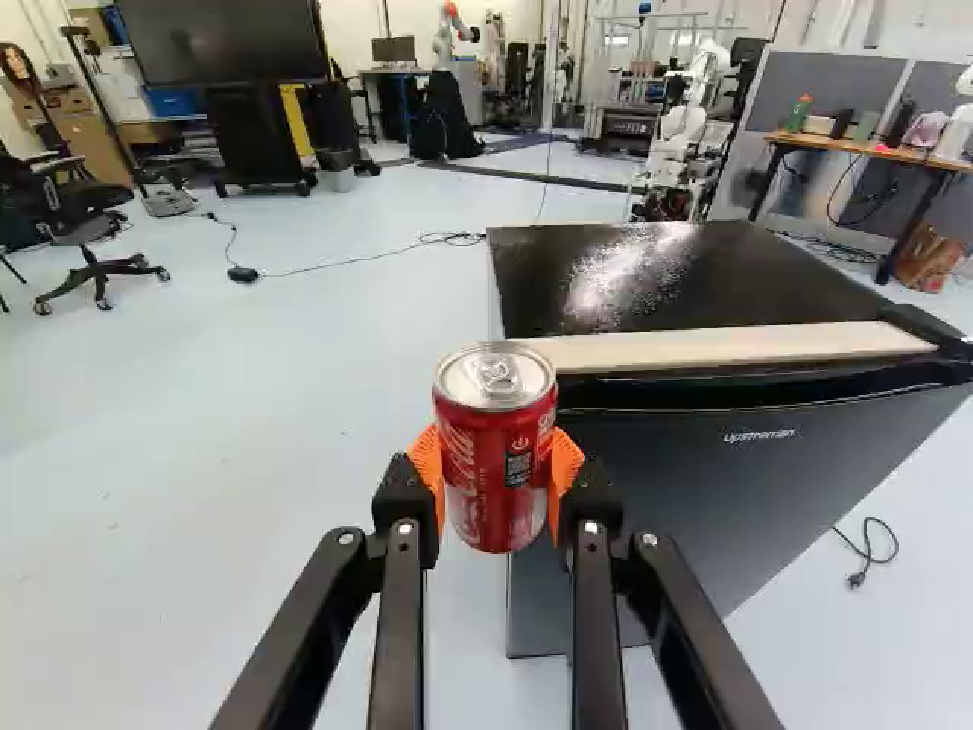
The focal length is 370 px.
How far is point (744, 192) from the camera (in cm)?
297.0
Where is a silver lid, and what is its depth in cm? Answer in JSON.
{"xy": [497, 374], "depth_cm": 17.4}
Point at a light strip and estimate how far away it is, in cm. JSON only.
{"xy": [732, 349], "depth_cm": 35.7}
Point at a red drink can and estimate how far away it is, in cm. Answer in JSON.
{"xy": [497, 457], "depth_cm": 16.8}
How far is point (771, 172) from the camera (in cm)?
253.2
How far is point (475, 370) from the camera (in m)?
0.175
